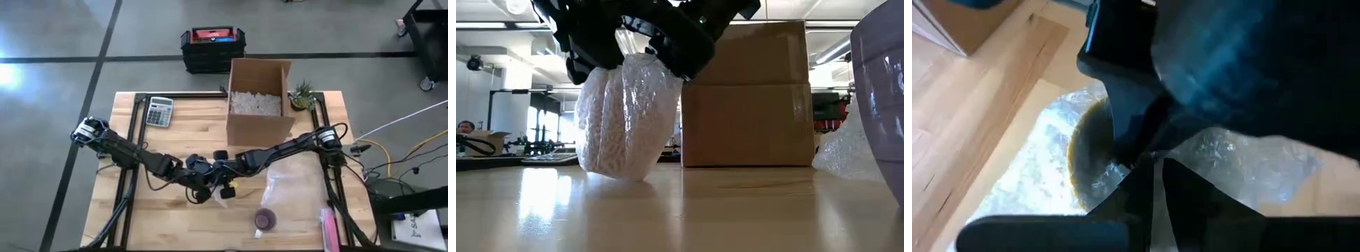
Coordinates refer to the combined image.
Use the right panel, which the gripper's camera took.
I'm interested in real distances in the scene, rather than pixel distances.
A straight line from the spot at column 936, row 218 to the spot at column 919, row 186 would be 1.1 inches long.
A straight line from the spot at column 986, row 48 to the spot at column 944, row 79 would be 1.7 inches long.
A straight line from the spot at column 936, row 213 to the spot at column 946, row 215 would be 0.3 inches long.
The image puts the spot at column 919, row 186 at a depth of 6.5 inches.
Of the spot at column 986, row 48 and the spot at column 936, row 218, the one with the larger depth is the spot at column 986, row 48.
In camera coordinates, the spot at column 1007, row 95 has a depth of 7.6 inches.
